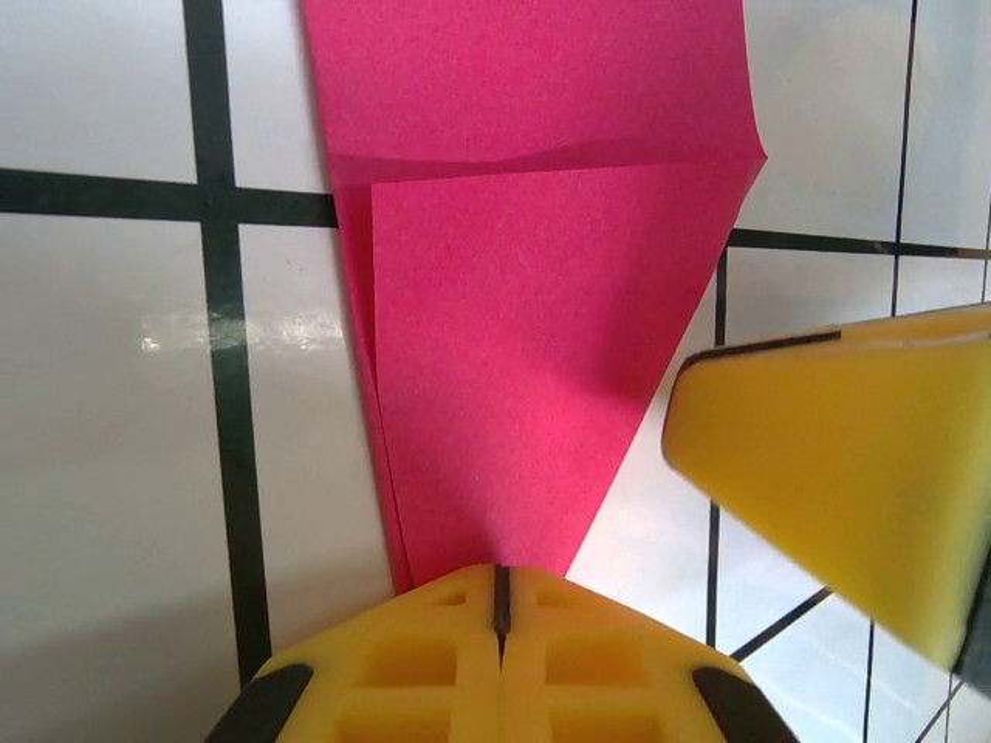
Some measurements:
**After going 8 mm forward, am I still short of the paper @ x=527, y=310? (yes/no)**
yes

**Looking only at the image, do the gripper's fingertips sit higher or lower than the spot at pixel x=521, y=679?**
higher

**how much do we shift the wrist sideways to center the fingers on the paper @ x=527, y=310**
4 mm right

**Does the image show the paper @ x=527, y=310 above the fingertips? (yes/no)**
yes

